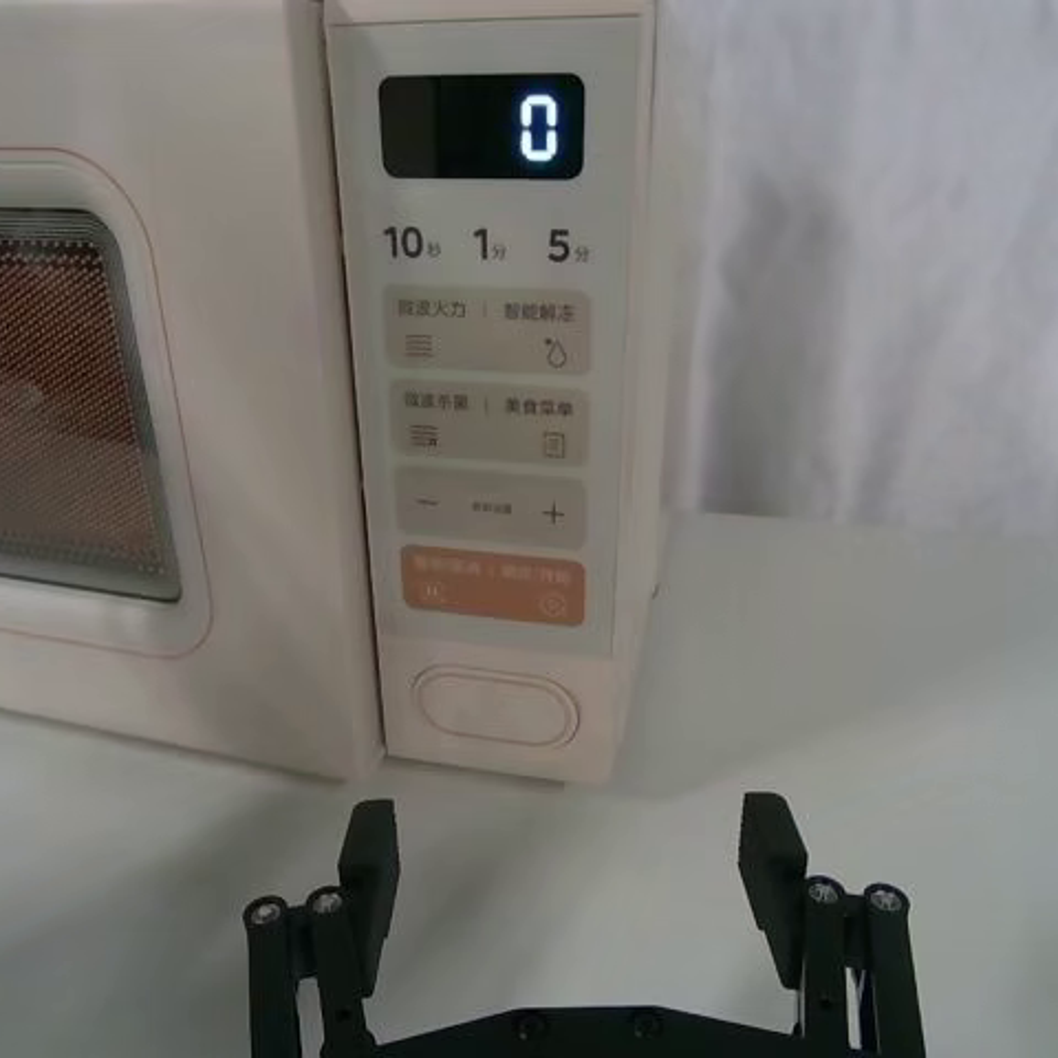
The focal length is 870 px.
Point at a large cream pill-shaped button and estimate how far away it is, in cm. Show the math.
Location: (497, 708)
Opposite edges: (414, 698), (579, 716)
Size in the image = sqrt((579 - 414)^2 + (716 - 698)^2) = 166 px
Actual size: about 5.6 cm
Depth = focal length * actual size / size in the image = 870 * 5.6 / 166 = 29.3 cm
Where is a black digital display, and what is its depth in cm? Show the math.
Location: (481, 126)
Opposite edges: (382, 126), (583, 126)
Size in the image = 583 - 382 = 201 px
Actual size: about 5.1 cm
Depth = focal length * actual size / size in the image = 870 * 5.1 / 201 = 22.1 cm
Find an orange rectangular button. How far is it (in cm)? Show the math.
Location: (490, 589)
Opposite edges: (401, 576), (585, 595)
Size in the image = sqrt((585 - 401)^2 + (595 - 576)^2) = 185 px
Actual size: about 5.9 cm
Depth = focal length * actual size / size in the image = 870 * 5.9 / 185 = 27.7 cm
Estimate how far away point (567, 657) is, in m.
0.276
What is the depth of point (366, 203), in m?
0.229
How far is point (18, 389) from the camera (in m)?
0.279
